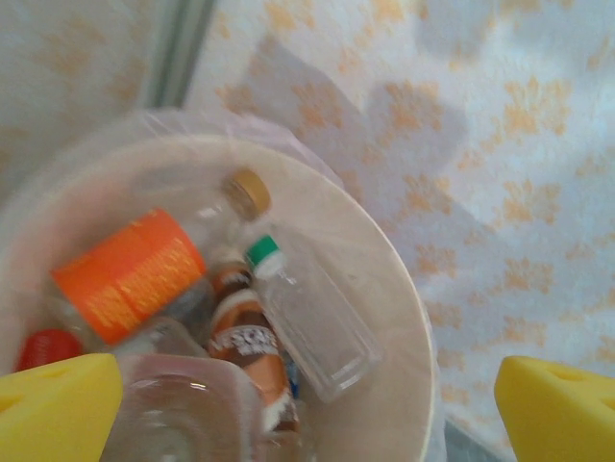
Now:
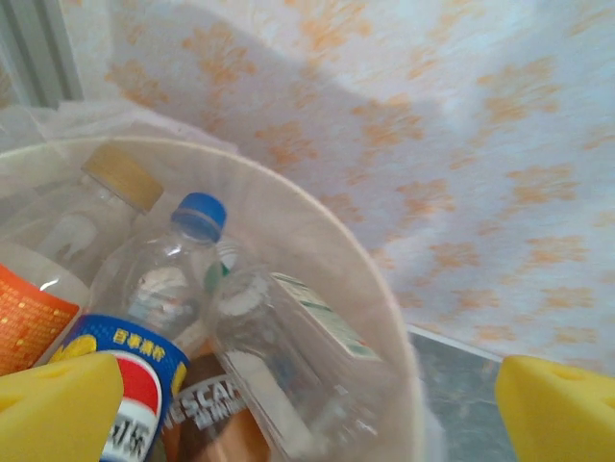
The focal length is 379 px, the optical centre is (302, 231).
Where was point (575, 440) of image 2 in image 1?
on the gripper
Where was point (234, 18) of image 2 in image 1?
[342, 86]
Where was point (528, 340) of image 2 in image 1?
[479, 408]
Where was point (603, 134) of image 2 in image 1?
[581, 250]
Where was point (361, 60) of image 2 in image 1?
[425, 145]
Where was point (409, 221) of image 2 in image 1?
[415, 276]
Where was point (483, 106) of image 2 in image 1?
[502, 204]
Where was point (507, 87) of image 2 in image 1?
[524, 196]
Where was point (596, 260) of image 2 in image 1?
[552, 348]
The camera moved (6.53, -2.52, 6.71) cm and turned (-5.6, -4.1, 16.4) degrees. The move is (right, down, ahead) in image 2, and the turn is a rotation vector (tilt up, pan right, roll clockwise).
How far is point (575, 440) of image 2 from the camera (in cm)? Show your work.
Match in image 1: it moves with the camera, so can't triangulate
Depth ≈ 6.8 cm
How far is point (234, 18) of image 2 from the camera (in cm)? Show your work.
Match in image 1: (342, 86)
Lens distortion: small
Without the rotation = (342, 86) rotated by (5.6, 4.1, -16.4) degrees = (321, 31)
Disparity in x = 321 − 234 = 87 px
Pixels from centre = 321 − 302 = 19 px
Depth = (focal length × move right − pixels from centre × move ahead) ÷ disparity = (379 × 6.53 − 19 × 6.71) ÷ 87 = (2474.87 − 127.49) ÷ 87 = 2347.38 ÷ 87 = 27.0 cm
